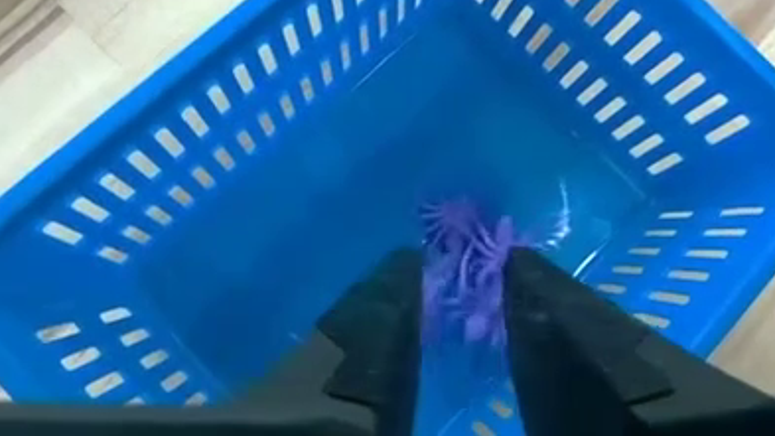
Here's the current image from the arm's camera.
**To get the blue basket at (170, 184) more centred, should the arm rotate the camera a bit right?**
no

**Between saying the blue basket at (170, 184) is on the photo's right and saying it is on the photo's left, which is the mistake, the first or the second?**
the first

